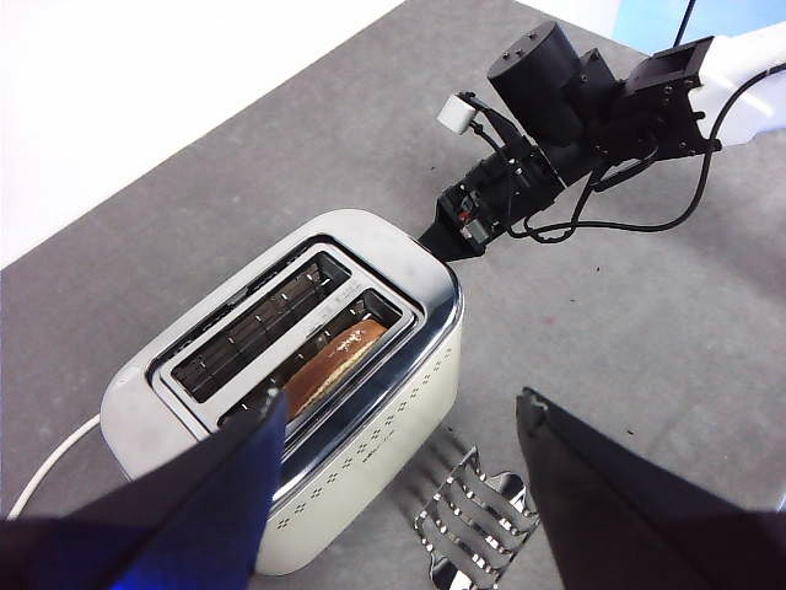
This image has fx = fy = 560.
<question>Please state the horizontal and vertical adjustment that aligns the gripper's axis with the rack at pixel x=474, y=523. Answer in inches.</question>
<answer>To line the gripper up with the rack at pixel x=474, y=523 in its own frame, it should move 2.5 inches to the right and 11.2 inches down.</answer>
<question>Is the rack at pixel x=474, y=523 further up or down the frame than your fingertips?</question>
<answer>In the frame, the rack at pixel x=474, y=523 appears further down.</answer>
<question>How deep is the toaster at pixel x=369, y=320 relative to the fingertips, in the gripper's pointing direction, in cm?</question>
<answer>I'd say 25.8 centimeters.</answer>
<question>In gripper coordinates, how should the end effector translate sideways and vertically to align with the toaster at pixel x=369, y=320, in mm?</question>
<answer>The gripper should go 24 millimeters to the left and 87 millimeters down.</answer>
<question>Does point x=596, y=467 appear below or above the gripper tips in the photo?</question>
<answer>Point x=596, y=467 appears below the gripper tips in the photo.</answer>
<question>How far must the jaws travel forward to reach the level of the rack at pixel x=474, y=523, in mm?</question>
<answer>272 millimeters in the pointing direction.</answer>
